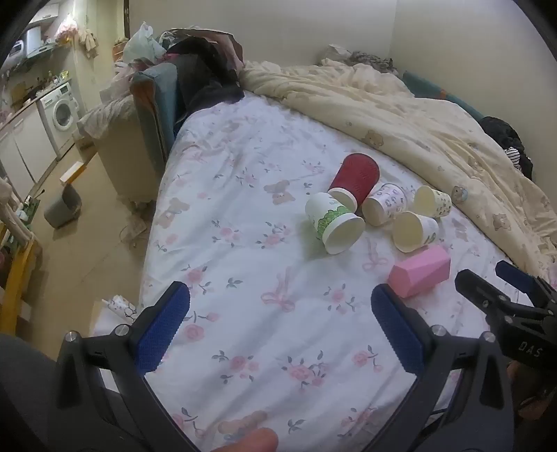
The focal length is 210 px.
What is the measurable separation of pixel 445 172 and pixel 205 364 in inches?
24.67

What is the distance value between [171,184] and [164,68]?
13.15 inches

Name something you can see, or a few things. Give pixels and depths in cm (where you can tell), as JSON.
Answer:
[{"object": "grey bin", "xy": [64, 204]}, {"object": "pink cup", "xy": [419, 274], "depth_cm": 25.3}, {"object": "green-print cup", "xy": [334, 222], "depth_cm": 28.9}]

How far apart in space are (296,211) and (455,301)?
33.7cm

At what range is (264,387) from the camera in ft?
0.599

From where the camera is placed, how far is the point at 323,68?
1056mm

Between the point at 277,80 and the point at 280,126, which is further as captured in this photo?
the point at 277,80

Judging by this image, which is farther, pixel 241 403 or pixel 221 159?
pixel 221 159

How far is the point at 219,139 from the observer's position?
504mm

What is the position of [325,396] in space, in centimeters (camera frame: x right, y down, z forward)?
(5.2, 19.6, 18.0)

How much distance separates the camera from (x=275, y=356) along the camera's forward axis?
0.213 metres

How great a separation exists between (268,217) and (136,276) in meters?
0.746

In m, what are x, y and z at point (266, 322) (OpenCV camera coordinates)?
(-0.016, 0.120, 0.241)

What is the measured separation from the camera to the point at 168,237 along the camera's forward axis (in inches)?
11.49

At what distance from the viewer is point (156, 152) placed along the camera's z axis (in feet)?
1.575

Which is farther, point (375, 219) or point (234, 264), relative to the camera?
point (375, 219)

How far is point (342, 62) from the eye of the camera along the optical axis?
1.194m

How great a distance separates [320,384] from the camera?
192 millimetres
